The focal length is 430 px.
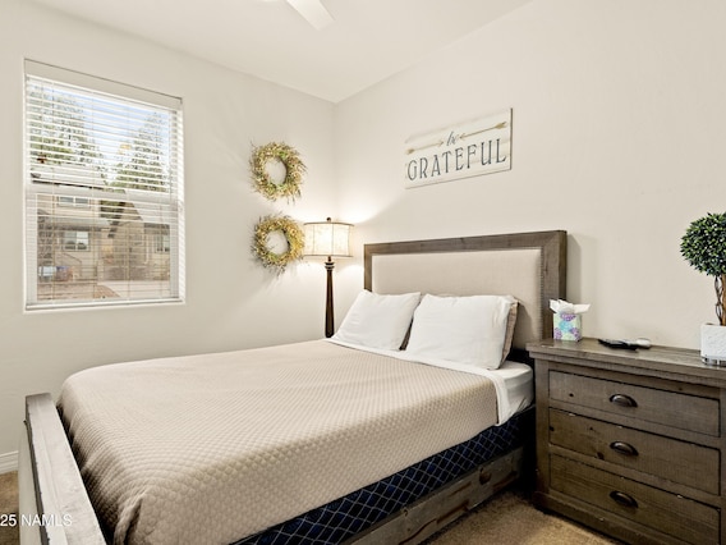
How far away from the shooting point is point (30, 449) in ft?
4.97

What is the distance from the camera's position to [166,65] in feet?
9.85

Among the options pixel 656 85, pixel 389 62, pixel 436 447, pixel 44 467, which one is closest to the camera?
pixel 44 467

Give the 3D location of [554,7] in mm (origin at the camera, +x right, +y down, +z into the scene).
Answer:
(1081, -1497, 2375)

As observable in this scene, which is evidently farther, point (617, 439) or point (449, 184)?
point (449, 184)

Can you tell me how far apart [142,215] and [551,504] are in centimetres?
298

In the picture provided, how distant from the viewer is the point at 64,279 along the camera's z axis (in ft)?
8.88

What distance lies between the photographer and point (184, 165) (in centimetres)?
309

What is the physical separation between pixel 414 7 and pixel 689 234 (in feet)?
6.32

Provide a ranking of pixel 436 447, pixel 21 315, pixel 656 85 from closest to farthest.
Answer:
1. pixel 436 447
2. pixel 656 85
3. pixel 21 315

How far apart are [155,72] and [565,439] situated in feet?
10.9

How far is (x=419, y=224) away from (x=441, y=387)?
1.57 metres

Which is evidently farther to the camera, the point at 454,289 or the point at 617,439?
the point at 454,289

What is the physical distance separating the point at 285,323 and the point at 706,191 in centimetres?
290

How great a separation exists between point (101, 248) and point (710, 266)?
10.7ft

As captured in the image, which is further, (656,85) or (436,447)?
(656,85)

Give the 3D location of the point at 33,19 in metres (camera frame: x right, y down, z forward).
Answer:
(-1.89, -1.46, 2.54)

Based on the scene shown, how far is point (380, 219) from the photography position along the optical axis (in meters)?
3.48

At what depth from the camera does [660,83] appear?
78.3 inches

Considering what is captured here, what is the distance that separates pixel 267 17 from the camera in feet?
8.59

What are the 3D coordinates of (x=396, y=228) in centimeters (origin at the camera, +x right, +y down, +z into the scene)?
(27, -34, 334)

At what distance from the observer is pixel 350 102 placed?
3769mm

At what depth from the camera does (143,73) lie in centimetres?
291
